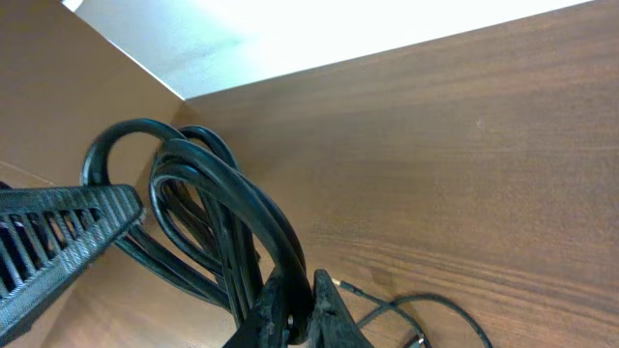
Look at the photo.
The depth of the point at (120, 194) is 13.9 cm.
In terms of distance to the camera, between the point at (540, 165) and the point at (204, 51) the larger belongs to the point at (204, 51).
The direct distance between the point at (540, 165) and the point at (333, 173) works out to 28.0 cm.
